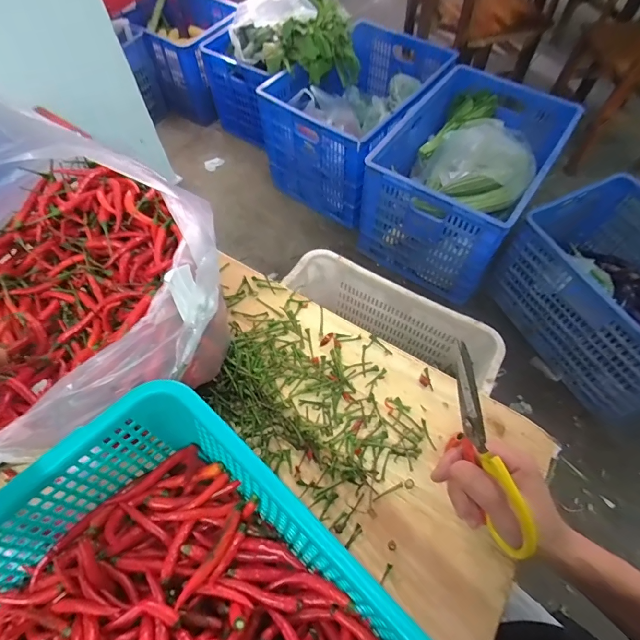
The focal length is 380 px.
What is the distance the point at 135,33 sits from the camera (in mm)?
1667

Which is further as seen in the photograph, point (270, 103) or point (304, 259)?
point (270, 103)

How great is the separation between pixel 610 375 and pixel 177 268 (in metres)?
1.17

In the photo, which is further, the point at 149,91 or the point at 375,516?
the point at 149,91

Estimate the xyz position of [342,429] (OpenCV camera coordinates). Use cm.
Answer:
(2.5, 12.2, 42.9)

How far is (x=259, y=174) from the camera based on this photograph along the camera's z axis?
173.2 centimetres

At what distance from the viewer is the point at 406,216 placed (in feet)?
4.07

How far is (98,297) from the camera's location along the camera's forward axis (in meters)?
0.46

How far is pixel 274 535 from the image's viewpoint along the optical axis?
13.75 inches

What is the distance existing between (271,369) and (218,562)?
202 millimetres

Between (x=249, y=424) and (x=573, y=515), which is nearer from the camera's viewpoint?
(x=249, y=424)

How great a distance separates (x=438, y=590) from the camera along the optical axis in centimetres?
36.0

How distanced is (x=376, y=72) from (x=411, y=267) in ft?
3.20

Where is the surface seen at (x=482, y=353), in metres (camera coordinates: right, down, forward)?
(0.430, 0.089, 1.016)

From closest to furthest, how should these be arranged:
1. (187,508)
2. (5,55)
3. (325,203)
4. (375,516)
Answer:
(187,508) → (375,516) → (5,55) → (325,203)

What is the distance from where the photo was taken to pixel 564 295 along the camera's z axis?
1.10 m

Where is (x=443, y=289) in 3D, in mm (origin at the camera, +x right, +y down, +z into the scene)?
(449, -111, 1405)

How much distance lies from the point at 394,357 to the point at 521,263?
93.3 cm

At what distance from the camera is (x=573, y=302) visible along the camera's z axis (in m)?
1.08

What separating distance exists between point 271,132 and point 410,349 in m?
0.97

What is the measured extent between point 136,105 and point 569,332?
1.49 m

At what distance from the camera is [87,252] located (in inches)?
18.14

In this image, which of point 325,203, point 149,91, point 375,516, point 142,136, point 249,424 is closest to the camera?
point 375,516
